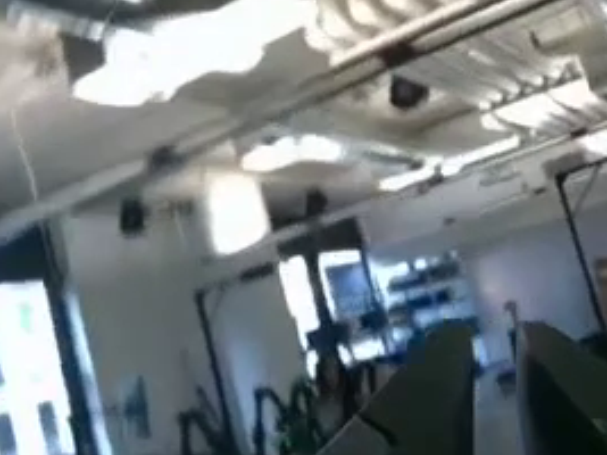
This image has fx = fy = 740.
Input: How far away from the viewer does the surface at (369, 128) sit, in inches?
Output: 173.2in
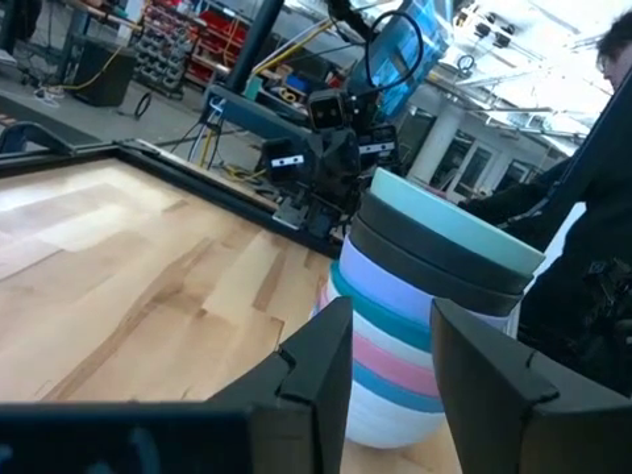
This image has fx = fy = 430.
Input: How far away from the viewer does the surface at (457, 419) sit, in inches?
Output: 3.3in
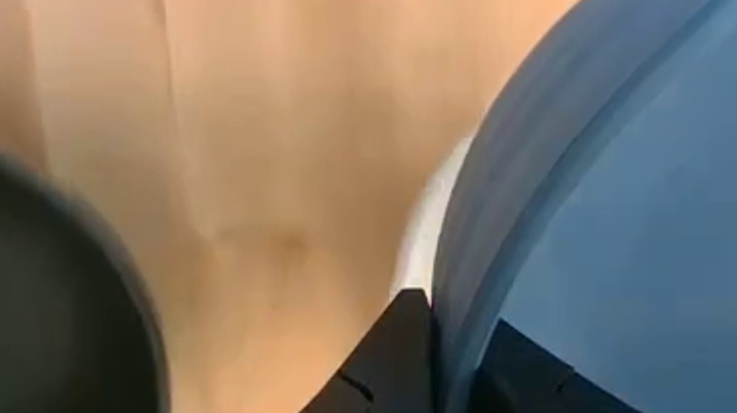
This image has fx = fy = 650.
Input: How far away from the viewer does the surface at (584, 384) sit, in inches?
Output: 2.9in
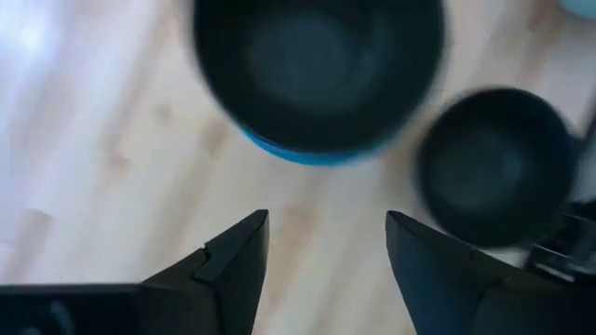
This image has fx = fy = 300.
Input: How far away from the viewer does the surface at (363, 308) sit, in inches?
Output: 14.3in
